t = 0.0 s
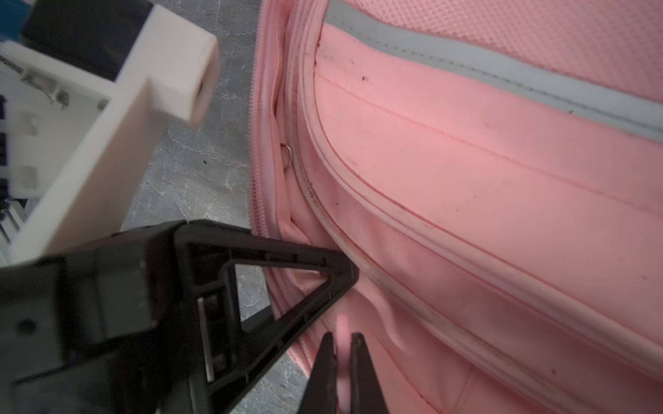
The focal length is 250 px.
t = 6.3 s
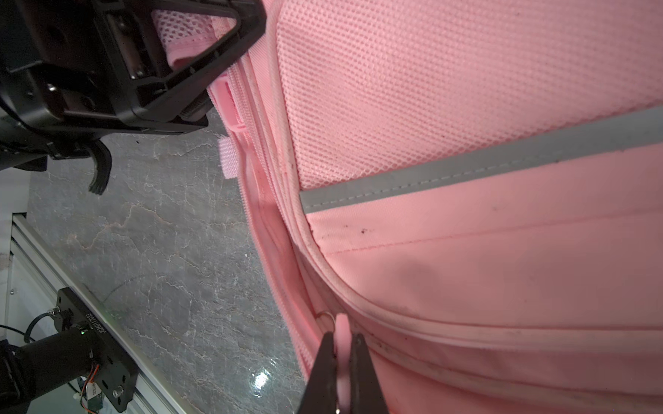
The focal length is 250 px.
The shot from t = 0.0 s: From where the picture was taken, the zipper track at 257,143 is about 12 cm away.
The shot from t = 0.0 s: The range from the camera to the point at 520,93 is 8 cm.
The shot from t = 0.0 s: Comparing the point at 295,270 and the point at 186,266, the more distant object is the point at 295,270.
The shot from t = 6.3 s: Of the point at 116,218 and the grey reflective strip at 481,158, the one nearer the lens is the grey reflective strip at 481,158.
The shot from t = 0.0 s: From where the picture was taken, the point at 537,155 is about 8 cm away.
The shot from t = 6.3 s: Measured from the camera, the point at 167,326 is 32 cm away.
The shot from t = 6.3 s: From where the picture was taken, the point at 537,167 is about 9 cm away.
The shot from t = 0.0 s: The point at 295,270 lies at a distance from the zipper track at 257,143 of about 6 cm.
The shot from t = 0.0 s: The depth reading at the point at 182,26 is 9 cm.
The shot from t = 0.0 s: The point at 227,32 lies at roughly 26 cm from the camera.
